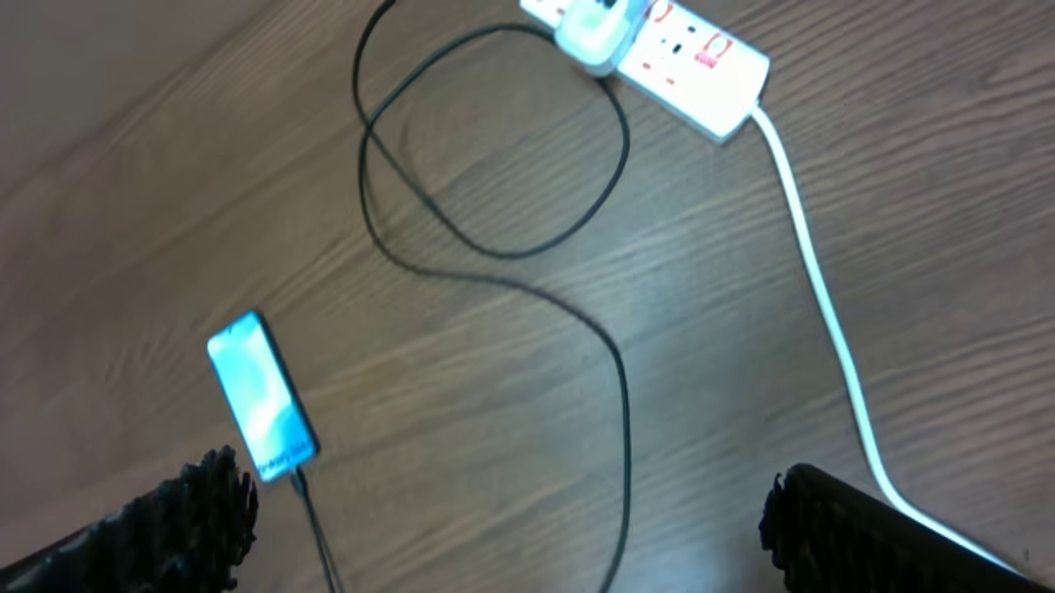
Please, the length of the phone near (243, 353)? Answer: roughly 16.0 cm
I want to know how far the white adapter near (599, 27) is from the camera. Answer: roughly 38.6 cm
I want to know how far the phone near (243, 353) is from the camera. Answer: roughly 53.5 cm
